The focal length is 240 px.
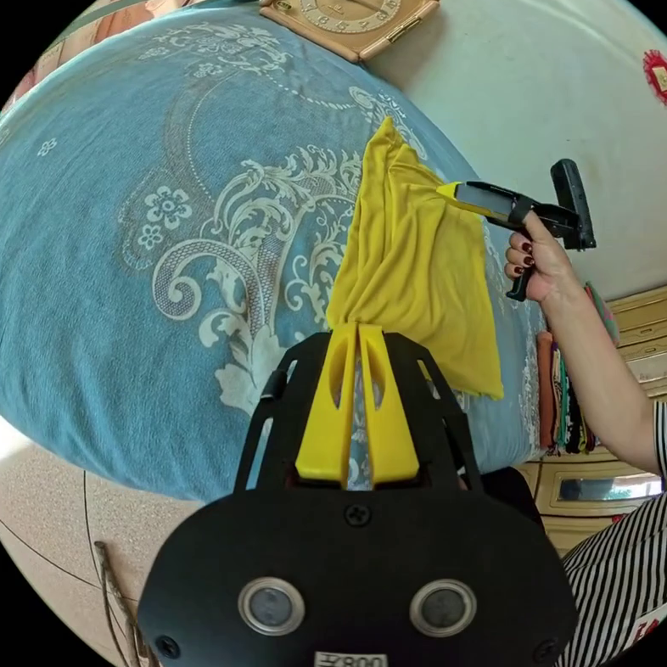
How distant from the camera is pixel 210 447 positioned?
0.166 m

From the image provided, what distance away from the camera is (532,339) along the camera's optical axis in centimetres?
85.5

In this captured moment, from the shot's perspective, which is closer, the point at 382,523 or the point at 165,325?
the point at 382,523

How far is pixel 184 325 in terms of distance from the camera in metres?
0.178

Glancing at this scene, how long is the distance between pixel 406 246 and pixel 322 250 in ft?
0.406

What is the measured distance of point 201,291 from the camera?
192 millimetres

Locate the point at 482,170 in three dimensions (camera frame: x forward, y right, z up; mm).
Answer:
(834, 691, 788)

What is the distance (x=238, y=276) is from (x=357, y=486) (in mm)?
244

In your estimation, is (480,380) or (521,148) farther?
(521,148)

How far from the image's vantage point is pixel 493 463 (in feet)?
1.429

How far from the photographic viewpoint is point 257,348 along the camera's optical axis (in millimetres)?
211

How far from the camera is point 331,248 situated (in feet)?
0.938

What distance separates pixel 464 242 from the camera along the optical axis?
0.484 metres

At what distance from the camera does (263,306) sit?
223 mm

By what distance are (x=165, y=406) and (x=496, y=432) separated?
623 mm

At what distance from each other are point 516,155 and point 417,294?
3.643ft

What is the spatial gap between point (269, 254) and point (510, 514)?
10.27 inches

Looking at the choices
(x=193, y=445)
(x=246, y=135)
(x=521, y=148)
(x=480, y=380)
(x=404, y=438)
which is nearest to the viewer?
(x=404, y=438)

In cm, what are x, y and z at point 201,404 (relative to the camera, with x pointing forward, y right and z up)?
(17.1, -10.6, -5.6)

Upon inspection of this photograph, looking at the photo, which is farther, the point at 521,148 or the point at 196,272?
the point at 521,148

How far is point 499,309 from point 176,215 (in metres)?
0.793

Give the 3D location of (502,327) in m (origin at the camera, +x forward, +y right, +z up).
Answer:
(0.609, 0.511, 0.017)

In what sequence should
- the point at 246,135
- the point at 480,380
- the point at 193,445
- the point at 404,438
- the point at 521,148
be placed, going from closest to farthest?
the point at 404,438, the point at 193,445, the point at 246,135, the point at 480,380, the point at 521,148
